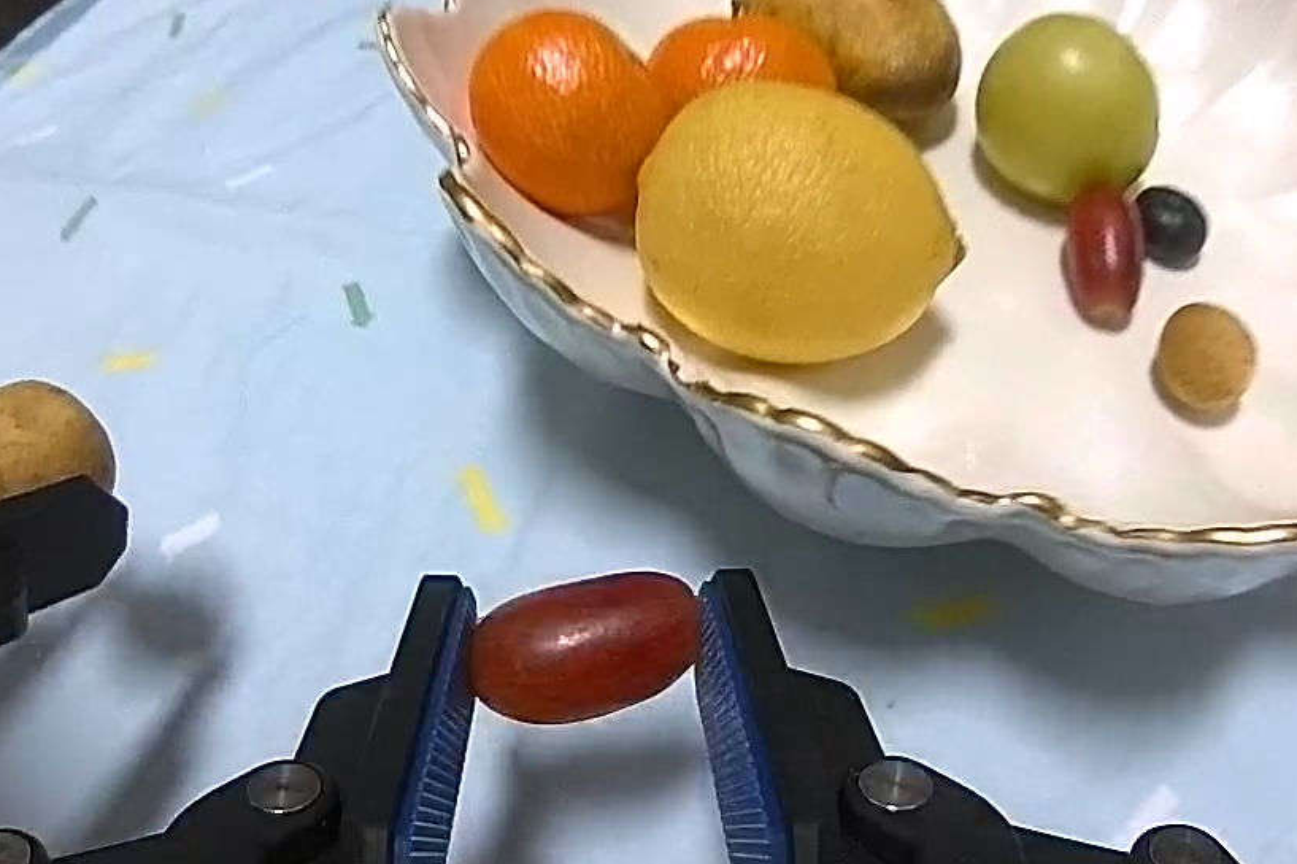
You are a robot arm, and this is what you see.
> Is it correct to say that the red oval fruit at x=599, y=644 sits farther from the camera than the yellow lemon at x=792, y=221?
No.
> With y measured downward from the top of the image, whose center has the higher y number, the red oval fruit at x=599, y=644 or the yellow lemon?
The red oval fruit.
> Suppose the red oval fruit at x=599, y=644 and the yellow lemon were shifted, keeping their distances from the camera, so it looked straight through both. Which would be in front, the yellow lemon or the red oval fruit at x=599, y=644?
The red oval fruit.
